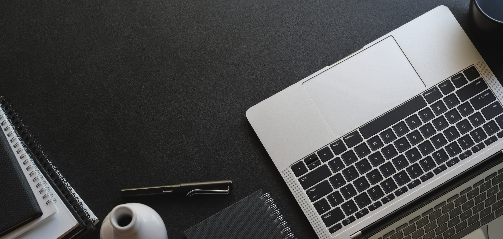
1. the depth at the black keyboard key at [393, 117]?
It's about 53.3 centimeters away.
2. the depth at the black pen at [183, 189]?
It's about 53.1 centimeters away.
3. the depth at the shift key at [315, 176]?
It's about 51.9 centimeters away.
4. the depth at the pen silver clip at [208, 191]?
It's about 53.3 centimeters away.
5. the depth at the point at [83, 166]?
It's about 54.4 centimeters away.
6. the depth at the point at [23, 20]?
It's about 57.7 centimeters away.
